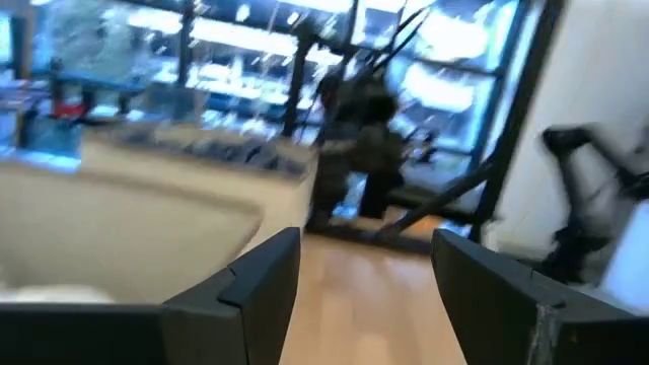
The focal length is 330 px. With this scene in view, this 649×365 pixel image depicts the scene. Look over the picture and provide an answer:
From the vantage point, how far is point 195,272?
0.987 feet

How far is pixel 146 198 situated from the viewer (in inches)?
11.37

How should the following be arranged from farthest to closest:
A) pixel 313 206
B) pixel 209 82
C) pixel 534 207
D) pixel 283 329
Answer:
pixel 209 82 → pixel 534 207 → pixel 313 206 → pixel 283 329

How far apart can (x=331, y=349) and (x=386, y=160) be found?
266mm

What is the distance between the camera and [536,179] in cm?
242.7

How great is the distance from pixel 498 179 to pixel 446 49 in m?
2.54

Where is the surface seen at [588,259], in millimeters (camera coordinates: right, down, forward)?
(568, 160, 707)

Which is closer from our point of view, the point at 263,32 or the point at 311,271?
the point at 311,271

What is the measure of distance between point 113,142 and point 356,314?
42.2 centimetres

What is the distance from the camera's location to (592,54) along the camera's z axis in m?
2.10

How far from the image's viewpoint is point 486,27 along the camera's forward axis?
2.79 meters

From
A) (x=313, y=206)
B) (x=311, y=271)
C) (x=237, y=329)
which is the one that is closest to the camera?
(x=237, y=329)

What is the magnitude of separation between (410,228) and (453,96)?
8.116 ft

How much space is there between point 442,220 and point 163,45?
3.03 m

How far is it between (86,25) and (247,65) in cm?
144.0

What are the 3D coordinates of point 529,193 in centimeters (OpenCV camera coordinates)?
(152.7, 5.8, 245.9)

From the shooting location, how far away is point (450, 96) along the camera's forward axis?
2.95 m

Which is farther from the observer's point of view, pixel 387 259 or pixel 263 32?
pixel 263 32

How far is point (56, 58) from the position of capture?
2.93m

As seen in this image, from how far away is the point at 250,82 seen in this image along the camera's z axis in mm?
3053

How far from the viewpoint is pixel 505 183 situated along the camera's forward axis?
0.70m

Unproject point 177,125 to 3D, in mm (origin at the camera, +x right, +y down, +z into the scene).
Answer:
(-306, -123, 669)

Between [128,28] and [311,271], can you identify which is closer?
[311,271]
